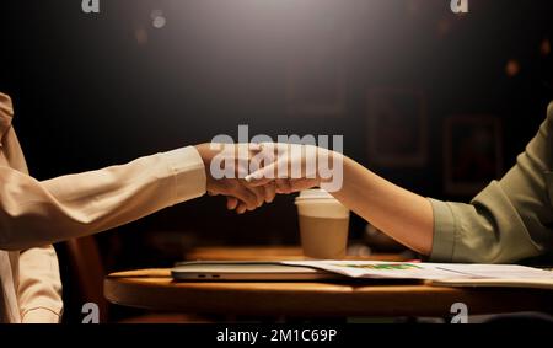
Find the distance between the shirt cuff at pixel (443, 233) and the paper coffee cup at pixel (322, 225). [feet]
Around 0.8 feet
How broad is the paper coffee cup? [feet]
Around 0.3 feet
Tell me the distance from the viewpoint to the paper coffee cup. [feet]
Around 5.3 feet
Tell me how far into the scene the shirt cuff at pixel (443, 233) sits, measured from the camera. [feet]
Around 4.8 feet
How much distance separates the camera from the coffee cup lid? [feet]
Around 5.3 feet
